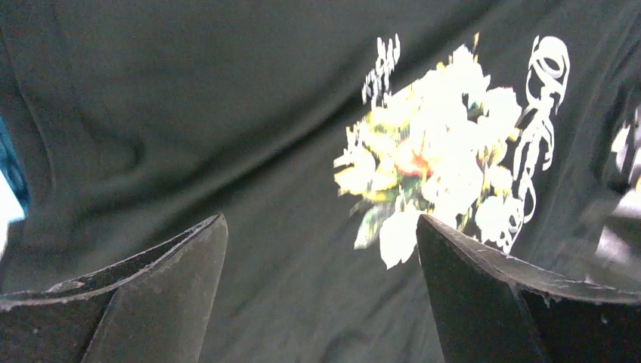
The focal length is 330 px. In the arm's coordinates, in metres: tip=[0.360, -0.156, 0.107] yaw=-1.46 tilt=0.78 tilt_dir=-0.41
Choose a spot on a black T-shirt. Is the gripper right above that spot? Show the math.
Black T-shirt: at (181, 103)
Where the gripper would land: (264, 182)
Gap right in the image ≈ -0.049 m
Gap up in the image ≈ 0.055 m
Image right, in the arm's axes = (cos(yaw), sin(yaw)) = (cos(-1.46), sin(-1.46)) = (0.111, -0.994)
Image up, in the arm's axes = (-sin(yaw), cos(yaw)) = (0.994, 0.111)
Move = gap right × image right + gap up × image up = -0.049 × (0.111, -0.994) + 0.055 × (0.994, 0.111) = (0.049, 0.055) m
Target = tip + move = (0.360, -0.156) + (0.049, 0.055) = (0.409, -0.101) m
Length of the move = √(0.049² + 0.055²) = 0.074 m
Lined up (within 0.02 m)? 0.074 ≥ 0.02, so no
